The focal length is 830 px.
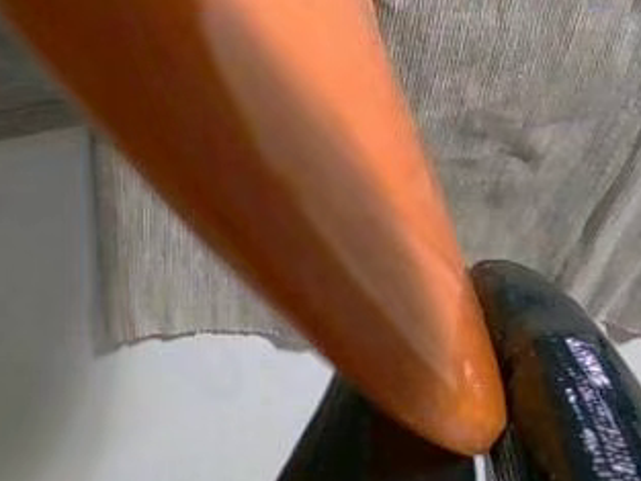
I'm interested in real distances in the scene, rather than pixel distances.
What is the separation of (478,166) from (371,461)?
243mm

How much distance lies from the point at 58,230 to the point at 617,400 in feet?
0.937

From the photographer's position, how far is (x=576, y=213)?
12.53 inches

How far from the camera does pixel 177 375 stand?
0.385 m

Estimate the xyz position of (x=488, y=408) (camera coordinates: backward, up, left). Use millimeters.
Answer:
(-70, -14, -15)

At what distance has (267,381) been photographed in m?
0.393

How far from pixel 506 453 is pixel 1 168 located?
0.886 feet

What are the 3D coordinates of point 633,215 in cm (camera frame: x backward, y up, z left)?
(-32.1, 1.1, -12.7)

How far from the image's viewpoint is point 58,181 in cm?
30.7

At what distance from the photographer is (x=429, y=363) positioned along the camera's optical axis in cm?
6.7

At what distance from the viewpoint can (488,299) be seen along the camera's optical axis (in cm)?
8.2

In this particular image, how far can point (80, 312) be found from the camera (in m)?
0.353

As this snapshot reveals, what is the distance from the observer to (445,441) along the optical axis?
0.069 metres

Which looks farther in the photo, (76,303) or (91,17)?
(76,303)

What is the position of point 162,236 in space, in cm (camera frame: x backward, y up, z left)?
(-31.9, 0.2, 6.0)

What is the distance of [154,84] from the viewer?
6.2cm

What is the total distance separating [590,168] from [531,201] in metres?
0.026

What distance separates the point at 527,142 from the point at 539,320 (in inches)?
8.83
